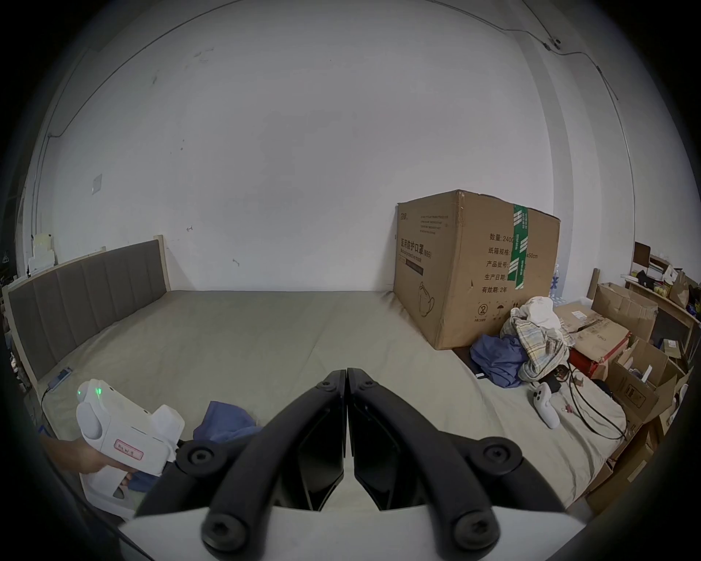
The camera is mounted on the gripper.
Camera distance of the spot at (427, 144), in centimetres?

97

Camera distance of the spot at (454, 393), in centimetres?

42

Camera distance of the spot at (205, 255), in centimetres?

107

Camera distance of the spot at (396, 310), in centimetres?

91

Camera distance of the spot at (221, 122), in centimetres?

84

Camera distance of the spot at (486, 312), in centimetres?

59

